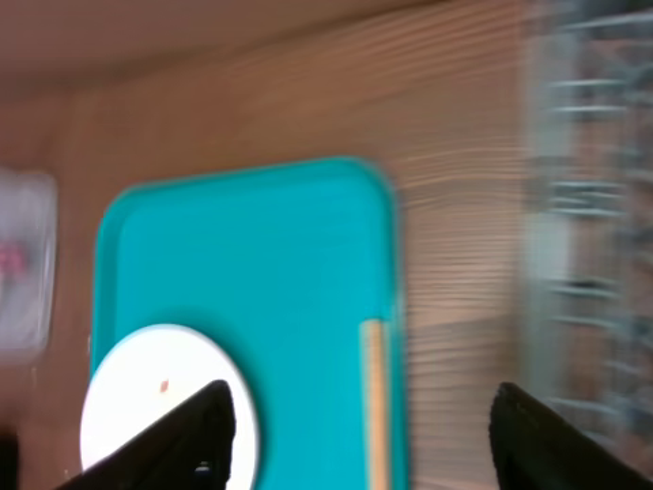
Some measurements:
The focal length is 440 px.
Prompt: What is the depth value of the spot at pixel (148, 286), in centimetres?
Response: Approximately 43.8 cm

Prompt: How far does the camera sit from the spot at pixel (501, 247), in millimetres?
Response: Approximately 311 mm

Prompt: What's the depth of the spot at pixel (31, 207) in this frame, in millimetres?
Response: Approximately 515 mm

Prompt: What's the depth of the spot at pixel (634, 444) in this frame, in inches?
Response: Approximately 10.0 in

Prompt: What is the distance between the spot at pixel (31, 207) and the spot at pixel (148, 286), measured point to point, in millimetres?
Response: Approximately 193 mm

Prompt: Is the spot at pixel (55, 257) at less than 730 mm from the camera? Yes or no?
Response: Yes

